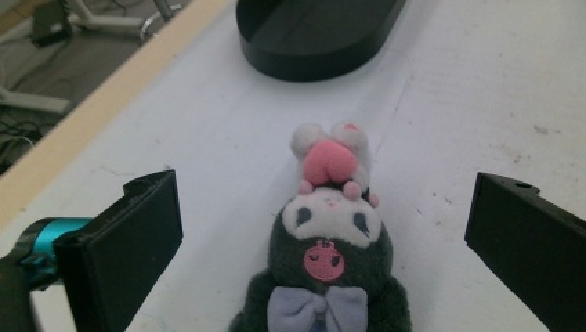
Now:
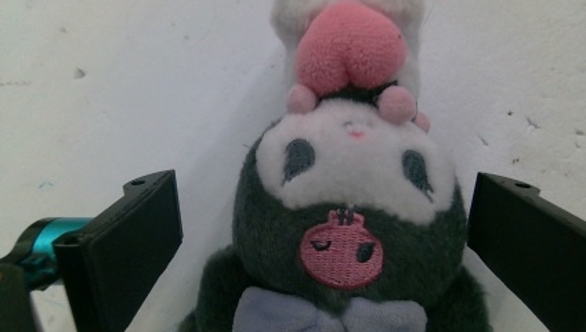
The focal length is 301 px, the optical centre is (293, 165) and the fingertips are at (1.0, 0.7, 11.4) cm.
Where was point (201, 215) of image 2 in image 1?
[243, 256]
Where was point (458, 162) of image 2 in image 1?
[402, 224]
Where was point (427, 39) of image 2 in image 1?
[383, 150]
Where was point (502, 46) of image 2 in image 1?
[428, 154]
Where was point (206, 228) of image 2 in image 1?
[247, 265]
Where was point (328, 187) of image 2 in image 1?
[317, 229]
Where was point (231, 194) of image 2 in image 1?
[264, 241]
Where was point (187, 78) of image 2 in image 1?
[235, 171]
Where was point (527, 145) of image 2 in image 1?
[445, 214]
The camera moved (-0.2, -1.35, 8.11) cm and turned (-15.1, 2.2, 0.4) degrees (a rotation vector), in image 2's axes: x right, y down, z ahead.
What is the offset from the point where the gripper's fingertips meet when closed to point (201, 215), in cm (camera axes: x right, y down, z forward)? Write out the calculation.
Match in image 1: (243, 256)
Lens distortion: small
Corrected for the turn = (243, 256) rotated by (15.1, -2.2, -0.4) degrees = (234, 175)
Disparity in y = 175 − 215 = -40 px
Pixels from centre = 175 − 165 = 10 px
Depth = (focal length × move down − pixels from centre × move ahead) ÷ disparity = (301 × (-1.35) − 10 × 8.11) ÷ (-40) = (-406.35 − 81.1) ÷ (-40) = -487.45 ÷ (-40) = 12.2 cm
Right of the camera = (x − centre x) × depth ÷ focal length = (201 − 293) × 12.2 ÷ 301 = -3.7 cm
Down from the camera = (y − centre y) × depth ÷ focal length = (215 − 165) × 12.2 ÷ 301 = 2.0 cm
From the fingertips = (right, down, depth) − fingertips = (-3.7, 2.0, 12.2) − (1.0, 0.7, 11.4) = (-4.7, 1.3, 0.8) cm
Between the fingers? maybe
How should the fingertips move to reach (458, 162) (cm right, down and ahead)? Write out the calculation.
Match in image 1: (402, 224)
Lens distortion: small
Corrected for the turn = (402, 224) rotated by (15.1, -2.2, -0.4) degrees = (388, 143)
Disparity in x = 388 − 458 = -70 px
Pixels from centre = 388 − 293 = 95 px
Depth = (focal length × move right − pixels from centre × move ahead) ÷ disparity = (301 × (-0.2) − 95 × 8.11) ÷ (-70) = (-60.2 − 770.45) ÷ (-70) = -830.65 ÷ (-70) = 11.9 cm
Right of the camera = (x − centre x) × depth ÷ focal length = (458 − 293) × 11.9 ÷ 301 = 6.5 cm
Down from the camera = (y − centre y) × depth ÷ focal length = (162 − 165) × 11.9 ÷ 301 = -0.1 cm
From the fingertips = (right, down, depth) − fingertips = (6.5, -0.1, 11.9) − (1.0, 0.7, 11.4) = (5.5, -0.8, 0.5) cm
Between the fingers? no
